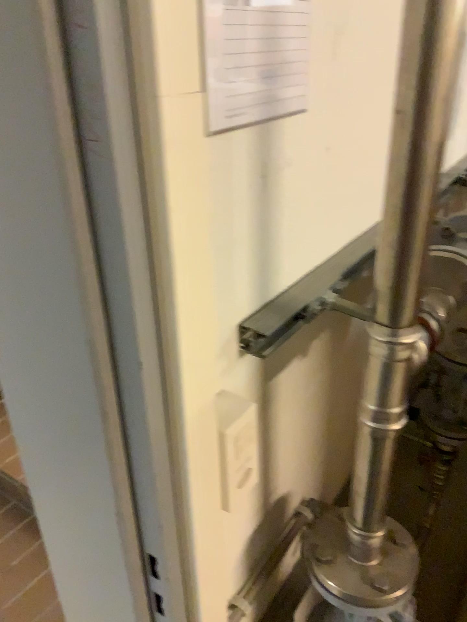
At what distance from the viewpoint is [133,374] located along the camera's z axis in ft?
1.76

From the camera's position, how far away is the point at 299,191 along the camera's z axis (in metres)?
0.78

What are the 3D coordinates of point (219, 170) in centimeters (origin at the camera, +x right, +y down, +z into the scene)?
(-2, -15, 58)

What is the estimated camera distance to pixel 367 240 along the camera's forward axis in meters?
0.92

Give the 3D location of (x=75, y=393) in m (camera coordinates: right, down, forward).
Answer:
(-0.17, 0.10, 0.58)

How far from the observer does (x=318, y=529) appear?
82 cm

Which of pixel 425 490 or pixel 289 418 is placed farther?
pixel 425 490

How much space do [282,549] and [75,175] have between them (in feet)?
2.80

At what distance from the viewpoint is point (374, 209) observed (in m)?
0.95

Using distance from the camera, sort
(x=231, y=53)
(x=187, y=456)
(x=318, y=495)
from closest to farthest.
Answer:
(x=231, y=53) < (x=187, y=456) < (x=318, y=495)

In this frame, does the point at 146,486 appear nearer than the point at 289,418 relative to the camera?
Yes

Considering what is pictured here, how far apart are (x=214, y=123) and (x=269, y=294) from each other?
0.95 ft

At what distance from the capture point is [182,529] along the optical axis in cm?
64

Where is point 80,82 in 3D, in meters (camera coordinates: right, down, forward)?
(-0.12, -0.18, 0.42)

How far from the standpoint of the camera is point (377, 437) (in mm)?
685

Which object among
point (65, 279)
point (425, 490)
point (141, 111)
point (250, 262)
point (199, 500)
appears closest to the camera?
point (141, 111)

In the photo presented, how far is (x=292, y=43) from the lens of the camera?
0.63 metres

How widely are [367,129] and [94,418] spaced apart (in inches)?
25.5

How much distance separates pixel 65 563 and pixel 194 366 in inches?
17.9

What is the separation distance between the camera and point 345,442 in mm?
1294

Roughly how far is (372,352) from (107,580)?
48cm

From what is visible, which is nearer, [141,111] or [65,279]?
[141,111]

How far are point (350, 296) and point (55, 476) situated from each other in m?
0.55
